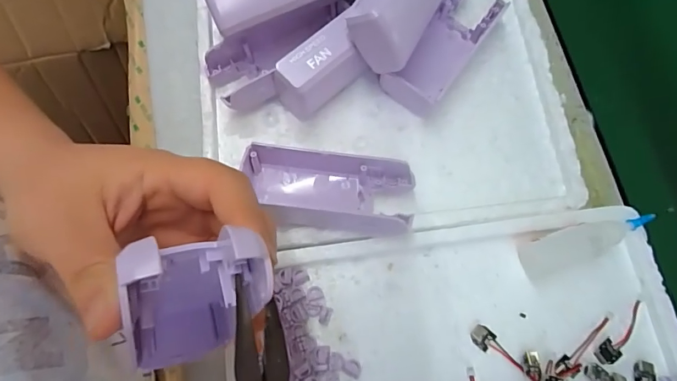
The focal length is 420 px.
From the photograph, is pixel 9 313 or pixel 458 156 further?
pixel 458 156

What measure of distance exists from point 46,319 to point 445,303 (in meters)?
0.213

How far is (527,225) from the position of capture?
0.908 feet

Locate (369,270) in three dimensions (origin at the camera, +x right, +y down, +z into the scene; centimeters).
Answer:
(2.0, 5.1, 27.5)

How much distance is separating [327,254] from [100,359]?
13.4 cm

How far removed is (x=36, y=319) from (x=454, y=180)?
245 millimetres

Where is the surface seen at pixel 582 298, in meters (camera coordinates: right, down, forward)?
(0.155, 0.068, 0.269)

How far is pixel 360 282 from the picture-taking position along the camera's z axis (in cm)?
27.2

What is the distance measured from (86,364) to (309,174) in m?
0.163

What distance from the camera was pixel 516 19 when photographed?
0.326 metres

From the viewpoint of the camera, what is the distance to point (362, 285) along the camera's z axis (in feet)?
0.891

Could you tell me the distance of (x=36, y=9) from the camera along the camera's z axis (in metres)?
0.433

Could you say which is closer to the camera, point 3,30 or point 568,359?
point 568,359

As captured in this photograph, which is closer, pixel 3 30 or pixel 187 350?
pixel 187 350

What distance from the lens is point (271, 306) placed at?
0.141 metres

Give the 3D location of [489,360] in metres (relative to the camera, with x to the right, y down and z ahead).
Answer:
(0.092, 0.103, 0.258)

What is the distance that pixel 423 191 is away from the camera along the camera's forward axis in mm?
289

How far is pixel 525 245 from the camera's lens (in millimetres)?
277

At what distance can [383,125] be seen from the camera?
0.991 feet

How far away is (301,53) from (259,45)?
2.33 inches

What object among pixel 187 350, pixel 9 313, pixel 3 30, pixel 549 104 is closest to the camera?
pixel 9 313

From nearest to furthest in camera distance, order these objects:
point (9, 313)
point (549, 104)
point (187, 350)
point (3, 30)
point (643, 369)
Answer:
point (9, 313), point (187, 350), point (643, 369), point (549, 104), point (3, 30)

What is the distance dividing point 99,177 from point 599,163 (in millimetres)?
326
